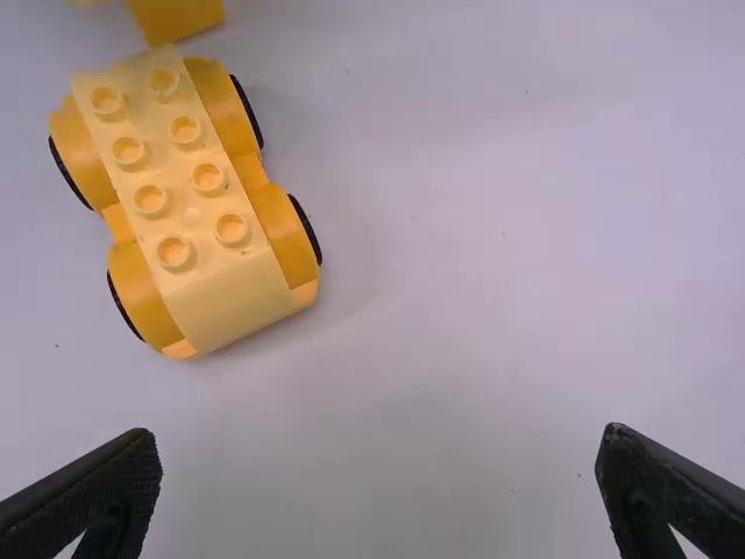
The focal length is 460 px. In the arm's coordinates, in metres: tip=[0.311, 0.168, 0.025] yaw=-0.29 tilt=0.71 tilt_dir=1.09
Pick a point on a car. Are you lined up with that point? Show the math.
Car: pixel (191, 203)
Spot straight below the gripper: (348, 431)
Gap right in the image ≈ -0.048 m
Gap up in the image ≈ 0.063 m
Image right, in the arm's axes = (cos(yaw), sin(yaw)) = (cos(-0.29), sin(-0.29)) = (0.958, -0.286)
Image up, in the arm's axes = (-sin(yaw), cos(yaw)) = (0.286, 0.958)
Move = gap right × image right + gap up × image up = -0.048 × (0.958, -0.286) + 0.063 × (0.286, 0.958) = (-0.028, 0.074) m
Target = tip + move = (0.311, 0.168) + (-0.028, 0.074) = (0.283, 0.242) m
Length of the move = √((-0.028)² + 0.074²) = 0.079 m
Lined up (within 0.02 m)? 0.079 ≥ 0.02, so no
